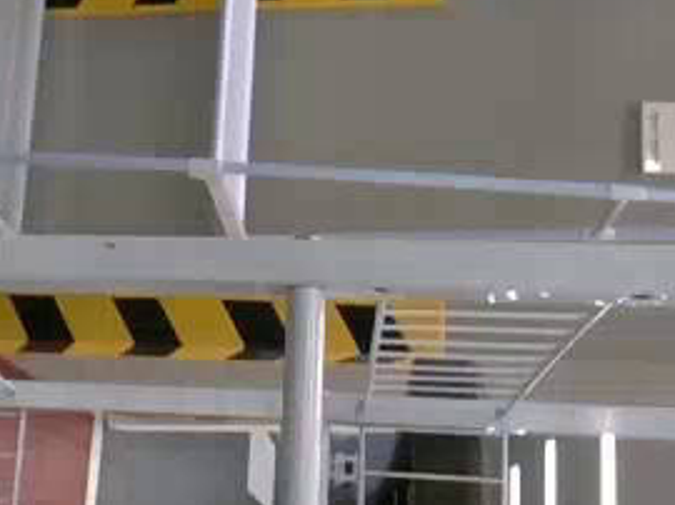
(1) depth from camera for point [581, 73]
(Unit: meters) Tell me briefly.
Solution: Roughly 1.74 m from the viewpoint.
(2) For my depth test, please say which of point [666, 278] and point [76, 1] is the farther object. Tell me briefly.
Solution: Farther: point [76, 1]
(3) I'd like to know the distance between point [568, 156] and point [76, 1]. (Unit: meters) Tell me briefly.
Solution: Close to 0.92 m.
